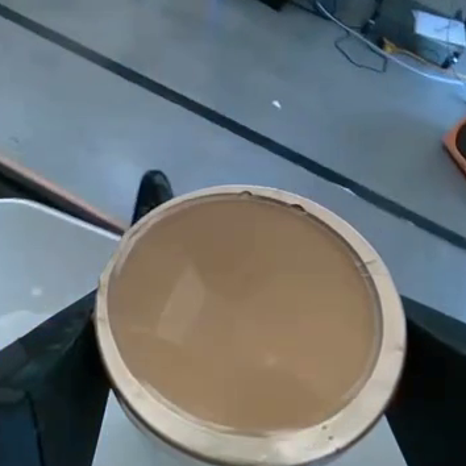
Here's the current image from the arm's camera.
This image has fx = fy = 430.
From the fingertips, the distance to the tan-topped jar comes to 27 millimeters.
